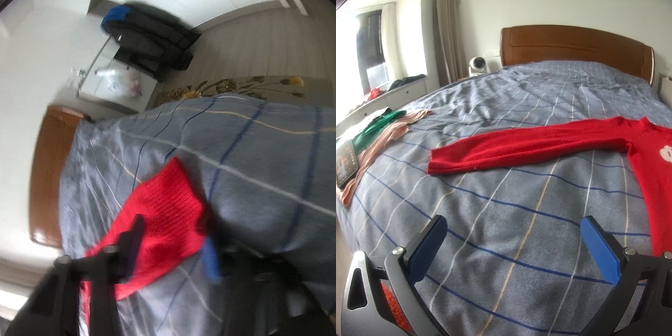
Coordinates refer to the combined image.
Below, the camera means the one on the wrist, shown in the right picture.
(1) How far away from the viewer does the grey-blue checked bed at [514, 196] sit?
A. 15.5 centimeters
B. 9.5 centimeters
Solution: A
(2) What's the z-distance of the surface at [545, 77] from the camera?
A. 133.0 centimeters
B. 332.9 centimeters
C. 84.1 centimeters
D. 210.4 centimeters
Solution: C
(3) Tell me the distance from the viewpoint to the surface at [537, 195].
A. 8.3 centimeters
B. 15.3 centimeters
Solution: B
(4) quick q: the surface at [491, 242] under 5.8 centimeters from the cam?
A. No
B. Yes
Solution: A
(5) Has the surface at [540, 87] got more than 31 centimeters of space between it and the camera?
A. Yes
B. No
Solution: A
